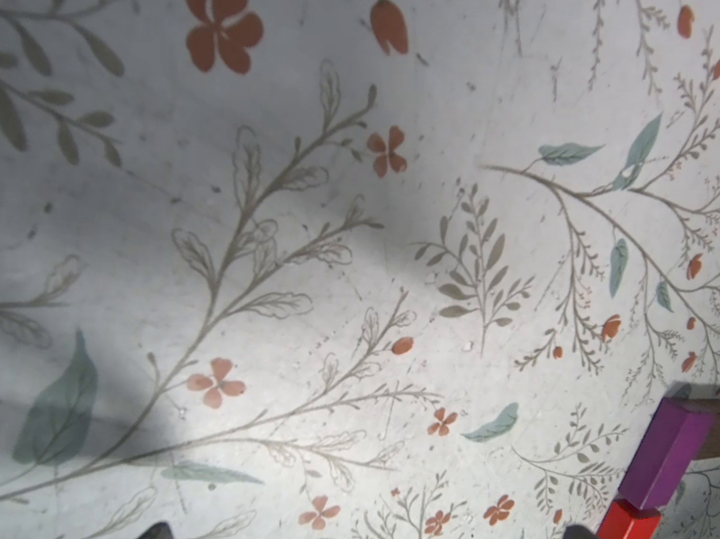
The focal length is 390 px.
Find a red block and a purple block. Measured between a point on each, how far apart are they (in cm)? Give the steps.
Red block: pixel (626, 530), depth: about 21.8 cm
Purple block: pixel (676, 434), depth: about 20.1 cm
Gap across the image: about 5.7 cm
Depth gap = 21.8 - 20.1 = 1.7 cm
Distance = sqrt(gap across the image^2 + depth gap^2) = sqrt(5.7^2 + 1.7^2) = 5.9 cm
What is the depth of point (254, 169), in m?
0.093
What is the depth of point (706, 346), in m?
0.209
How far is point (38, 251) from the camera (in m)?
0.082
